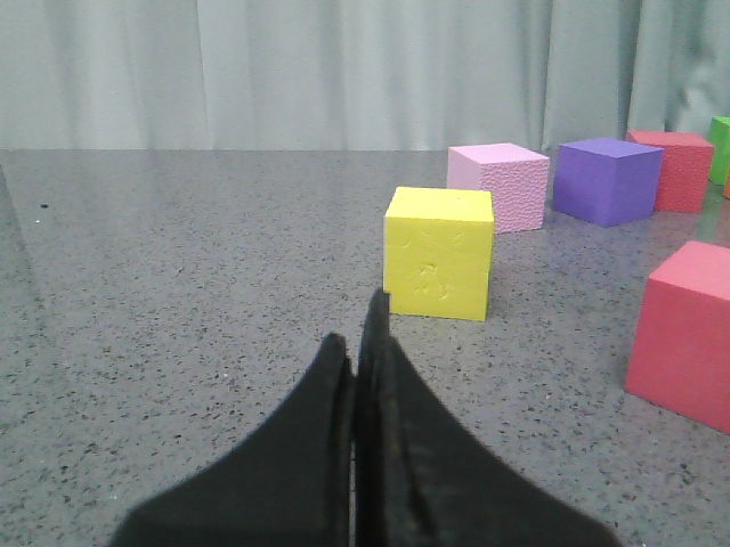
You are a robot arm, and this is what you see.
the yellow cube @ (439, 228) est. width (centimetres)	6.0
